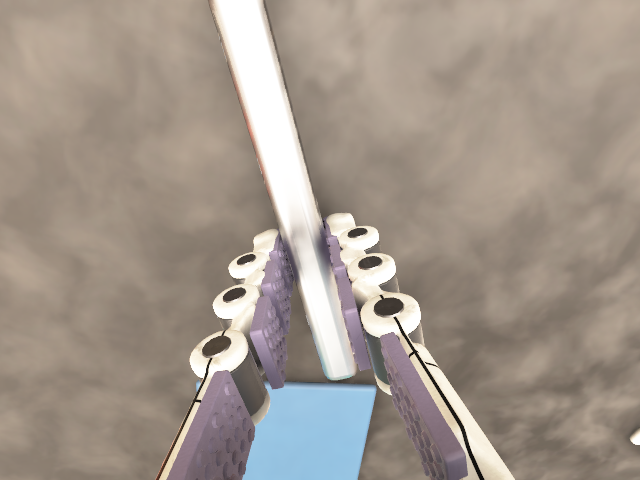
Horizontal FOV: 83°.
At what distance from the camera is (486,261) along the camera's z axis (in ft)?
0.69

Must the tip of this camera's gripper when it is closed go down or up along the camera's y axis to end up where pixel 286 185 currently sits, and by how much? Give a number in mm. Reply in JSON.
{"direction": "up", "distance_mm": 30}

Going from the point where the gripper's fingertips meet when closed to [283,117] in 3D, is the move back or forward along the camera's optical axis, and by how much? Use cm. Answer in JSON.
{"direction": "back", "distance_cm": 2.1}

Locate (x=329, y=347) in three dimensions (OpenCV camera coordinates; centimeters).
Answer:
(0.4, 5.0, 16.9)

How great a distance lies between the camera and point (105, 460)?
26.9cm

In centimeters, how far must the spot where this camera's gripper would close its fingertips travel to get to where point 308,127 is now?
6.9

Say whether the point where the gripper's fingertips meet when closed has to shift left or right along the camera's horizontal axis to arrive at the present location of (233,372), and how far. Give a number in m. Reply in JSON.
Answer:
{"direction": "left", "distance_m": 0.017}

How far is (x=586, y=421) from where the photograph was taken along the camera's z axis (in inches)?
10.80

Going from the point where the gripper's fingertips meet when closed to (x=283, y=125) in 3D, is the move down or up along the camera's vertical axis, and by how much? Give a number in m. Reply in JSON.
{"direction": "up", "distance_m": 0.050}

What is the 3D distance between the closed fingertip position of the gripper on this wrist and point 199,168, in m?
0.08

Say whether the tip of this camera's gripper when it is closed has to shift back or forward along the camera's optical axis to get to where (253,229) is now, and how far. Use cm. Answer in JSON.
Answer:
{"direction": "forward", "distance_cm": 4.7}

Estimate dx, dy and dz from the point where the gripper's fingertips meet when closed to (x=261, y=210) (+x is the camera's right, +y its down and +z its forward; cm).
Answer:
(-2.7, -2.5, 4.3)

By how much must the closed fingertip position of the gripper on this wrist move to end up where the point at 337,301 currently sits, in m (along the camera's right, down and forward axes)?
(0.012, 0.018, 0.012)

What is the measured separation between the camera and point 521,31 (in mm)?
162

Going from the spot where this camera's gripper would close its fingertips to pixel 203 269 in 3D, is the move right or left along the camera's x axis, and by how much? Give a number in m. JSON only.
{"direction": "left", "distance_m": 0.062}

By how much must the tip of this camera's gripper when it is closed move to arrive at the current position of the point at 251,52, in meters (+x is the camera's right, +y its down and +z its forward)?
(-0.018, -0.071, -0.030)

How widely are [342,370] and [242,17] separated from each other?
0.493 feet

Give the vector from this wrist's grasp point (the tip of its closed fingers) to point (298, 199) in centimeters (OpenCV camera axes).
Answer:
(-0.4, -2.5, -1.0)
